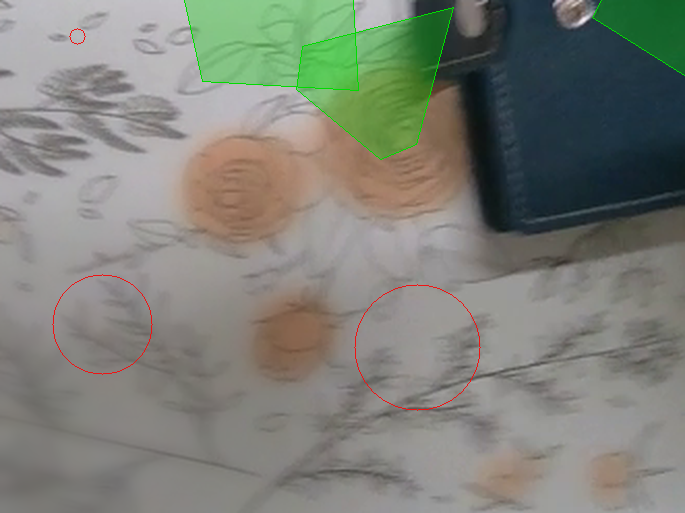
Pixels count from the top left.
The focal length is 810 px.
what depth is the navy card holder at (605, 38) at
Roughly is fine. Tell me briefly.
19 cm, roughly.
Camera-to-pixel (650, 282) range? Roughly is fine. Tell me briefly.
Approximately 22 cm.
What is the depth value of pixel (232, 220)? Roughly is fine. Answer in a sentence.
The camera is 20 cm from pixel (232, 220).
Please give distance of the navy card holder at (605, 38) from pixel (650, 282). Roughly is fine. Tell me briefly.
Estimated: 7 cm.
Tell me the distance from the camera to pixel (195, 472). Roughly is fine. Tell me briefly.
Roughly 20 cm from the viewpoint.
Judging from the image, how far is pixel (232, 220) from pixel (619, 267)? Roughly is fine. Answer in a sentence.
The distance is about 10 cm.
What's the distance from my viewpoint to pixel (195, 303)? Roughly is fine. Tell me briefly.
About 20 cm from the camera.
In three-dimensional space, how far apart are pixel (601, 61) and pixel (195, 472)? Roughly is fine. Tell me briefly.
Roughly 14 cm.
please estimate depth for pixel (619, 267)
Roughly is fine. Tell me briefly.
Roughly 21 cm from the viewpoint.
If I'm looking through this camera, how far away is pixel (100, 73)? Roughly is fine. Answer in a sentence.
It's 19 cm away.
